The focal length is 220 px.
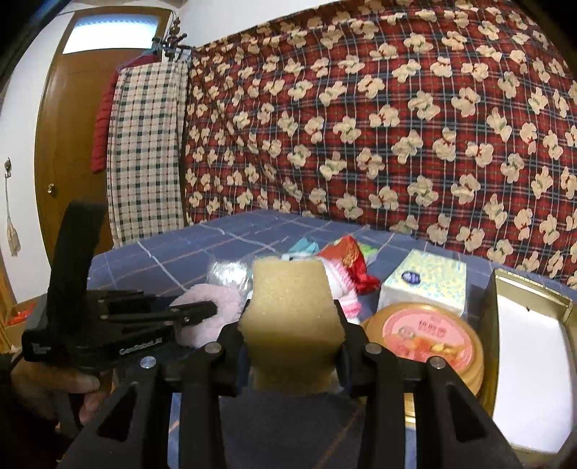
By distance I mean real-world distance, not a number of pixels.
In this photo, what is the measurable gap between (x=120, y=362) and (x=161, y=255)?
0.320m

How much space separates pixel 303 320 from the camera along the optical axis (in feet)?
0.277

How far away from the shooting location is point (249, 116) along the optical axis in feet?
2.121

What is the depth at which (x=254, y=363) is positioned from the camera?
0.088m

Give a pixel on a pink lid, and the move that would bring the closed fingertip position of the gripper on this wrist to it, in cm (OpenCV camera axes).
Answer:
(429, 339), offset (9.8, 2.9, -0.2)

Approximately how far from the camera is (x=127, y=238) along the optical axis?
85.6 cm

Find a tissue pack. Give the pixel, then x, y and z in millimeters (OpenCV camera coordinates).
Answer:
(426, 284), at (139, 37, 196)

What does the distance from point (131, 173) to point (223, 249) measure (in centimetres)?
78.9

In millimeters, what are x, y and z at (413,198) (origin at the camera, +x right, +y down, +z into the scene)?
(290, -117, 458)

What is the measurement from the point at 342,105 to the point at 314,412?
1.965 feet

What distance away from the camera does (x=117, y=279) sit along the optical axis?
0.275 m

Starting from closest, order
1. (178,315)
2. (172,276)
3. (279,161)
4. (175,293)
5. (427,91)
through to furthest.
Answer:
1. (178,315)
2. (175,293)
3. (172,276)
4. (427,91)
5. (279,161)

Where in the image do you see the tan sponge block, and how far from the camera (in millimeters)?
(292,307), 90 millimeters

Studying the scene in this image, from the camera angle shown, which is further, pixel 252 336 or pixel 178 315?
pixel 178 315

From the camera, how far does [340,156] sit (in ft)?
1.721

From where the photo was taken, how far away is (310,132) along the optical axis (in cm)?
54.5

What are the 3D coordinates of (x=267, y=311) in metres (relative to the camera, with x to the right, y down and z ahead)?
(-0.010, 0.026, 0.088)

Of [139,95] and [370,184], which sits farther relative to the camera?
[139,95]

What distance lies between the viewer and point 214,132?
2.650ft

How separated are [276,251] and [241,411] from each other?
0.303m

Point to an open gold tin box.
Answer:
(533,339)
